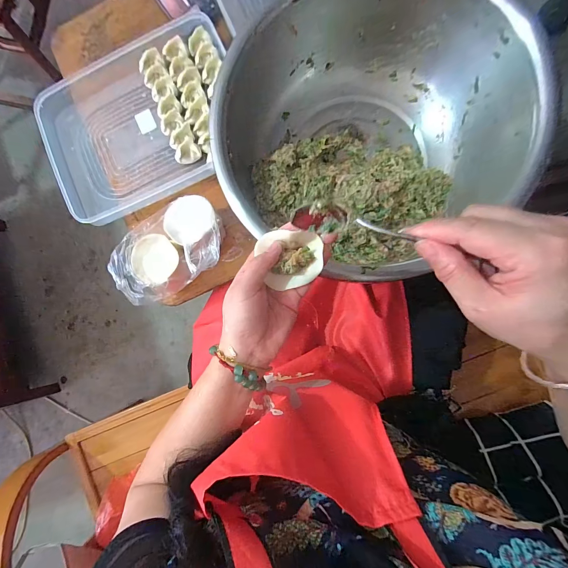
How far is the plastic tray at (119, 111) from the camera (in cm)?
50.2
